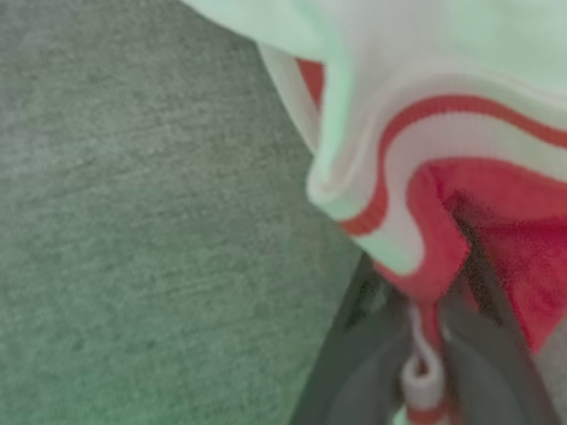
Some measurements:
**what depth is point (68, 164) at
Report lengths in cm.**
9.2

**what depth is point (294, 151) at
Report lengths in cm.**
8.9

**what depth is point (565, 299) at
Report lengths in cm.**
8.7

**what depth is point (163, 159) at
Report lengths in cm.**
9.1

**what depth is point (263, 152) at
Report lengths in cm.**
8.9

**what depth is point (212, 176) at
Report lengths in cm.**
9.0

